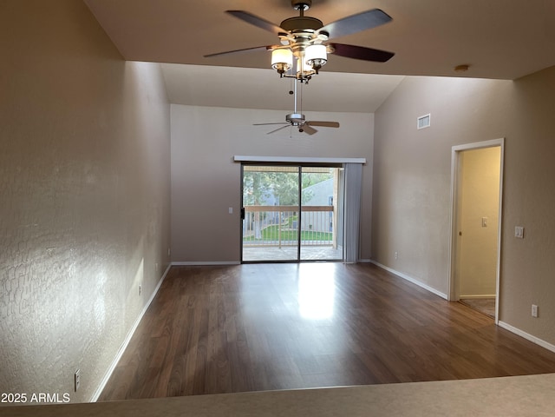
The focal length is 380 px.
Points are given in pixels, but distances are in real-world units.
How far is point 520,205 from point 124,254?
3.89 m

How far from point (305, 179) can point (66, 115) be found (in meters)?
5.78

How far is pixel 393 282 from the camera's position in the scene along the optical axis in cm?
600

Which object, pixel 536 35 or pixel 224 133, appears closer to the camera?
pixel 536 35

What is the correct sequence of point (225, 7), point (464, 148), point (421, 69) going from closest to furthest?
point (225, 7), point (421, 69), point (464, 148)

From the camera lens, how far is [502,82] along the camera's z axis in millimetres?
4117

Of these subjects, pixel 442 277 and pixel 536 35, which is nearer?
pixel 536 35

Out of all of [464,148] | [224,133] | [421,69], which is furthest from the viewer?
[224,133]

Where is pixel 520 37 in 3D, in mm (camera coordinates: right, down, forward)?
(1780, -1247, 2781)

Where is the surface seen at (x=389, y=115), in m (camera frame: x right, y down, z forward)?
(2.04, -1.69, 6.90)

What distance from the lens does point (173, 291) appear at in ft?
17.5

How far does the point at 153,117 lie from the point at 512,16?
13.4 ft

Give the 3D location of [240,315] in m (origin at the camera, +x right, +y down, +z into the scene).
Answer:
(-0.42, 1.21, 4.31)

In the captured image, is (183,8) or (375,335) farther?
(375,335)

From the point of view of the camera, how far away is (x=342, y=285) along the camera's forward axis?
5785mm

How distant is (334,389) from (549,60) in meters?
3.68

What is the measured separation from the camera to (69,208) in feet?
6.89

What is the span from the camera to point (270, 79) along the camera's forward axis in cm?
636

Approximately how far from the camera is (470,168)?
503 cm

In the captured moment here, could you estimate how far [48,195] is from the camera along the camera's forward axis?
1.82 metres

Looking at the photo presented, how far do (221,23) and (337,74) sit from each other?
4.04 metres

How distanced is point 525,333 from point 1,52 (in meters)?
4.56

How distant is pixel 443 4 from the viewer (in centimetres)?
227
